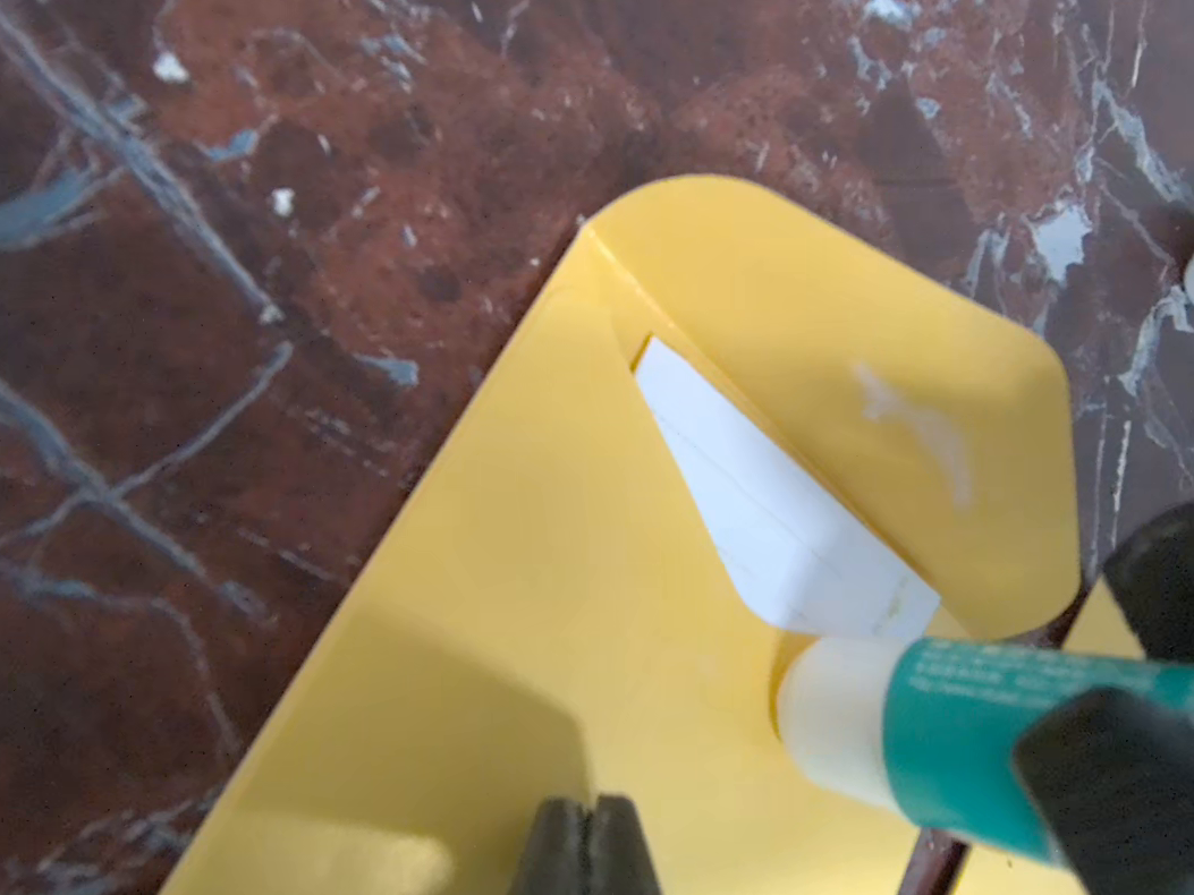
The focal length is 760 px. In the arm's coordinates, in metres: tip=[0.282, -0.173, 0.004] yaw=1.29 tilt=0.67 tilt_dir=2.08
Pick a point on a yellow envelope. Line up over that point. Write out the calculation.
Yellow envelope: at (502, 624)
Where the gripper would land: (565, 819)
Error right in the picture: about -0.009 m
Error up in the picture: about 0.025 m
Picture right, in the arm's axes = (cos(yaw), sin(yaw)) = (cos(1.29), sin(1.29)) = (0.277, 0.961)
Picture up, in the arm's axes = (-sin(yaw), cos(yaw)) = (-0.961, 0.277)
Move = error right * picture right + error up * picture up = -0.009 * (0.277, 0.961) + 0.025 * (-0.961, 0.277) = (-0.027, -0.002) m
Goal = tip + move = (0.282, -0.173) + (-0.027, -0.002) = (0.255, -0.175) m
Distance to move = sqrt((-0.027)^2 + (-0.002)^2) = 0.027 m
Already lined up (within 0.02 m)? 0.027 >= 0.02, so no
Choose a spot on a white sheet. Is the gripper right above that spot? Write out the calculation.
White sheet: at (750, 495)
Where the gripper would land: (565, 819)
Error right in the picture: about 0.031 m
Error up in the picture: about 0.037 m
Picture right, in the arm's axes = (cos(yaw), sin(yaw)) = (cos(1.29), sin(1.29)) = (0.277, 0.961)
Picture up, in the arm's axes = (-sin(yaw), cos(yaw)) = (-0.961, 0.277)
Move = error right * picture right + error up * picture up = 0.031 * (0.277, 0.961) + 0.037 * (-0.961, 0.277) = (-0.027, 0.040) m
Goal = tip + move = (0.282, -0.173) + (-0.027, 0.040) = (0.255, -0.133) m
Distance to move = sqrt((-0.027)^2 + 0.040^2) = 0.048 m
Lined up (within 0.02 m)? 0.048 >= 0.02, so no
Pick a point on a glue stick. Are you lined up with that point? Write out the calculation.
Glue stick: at (972, 743)
Where the gripper would land: (565, 819)
Error right in the picture: about 0.037 m
Error up in the picture: about 0.013 m
Picture right, in the arm's axes = (cos(yaw), sin(yaw)) = (cos(1.29), sin(1.29)) = (0.277, 0.961)
Picture up, in the arm's axes = (-sin(yaw), cos(yaw)) = (-0.961, 0.277)
Move = error right * picture right + error up * picture up = 0.037 * (0.277, 0.961) + 0.013 * (-0.961, 0.277) = (-0.002, 0.039) m
Goal = tip + move = (0.282, -0.173) + (-0.002, 0.039) = (0.280, -0.134) m
Distance to move = sqrt((-0.002)^2 + 0.039^2) = 0.039 m
Lined up (within 0.02 m)? 0.039 >= 0.02, so no
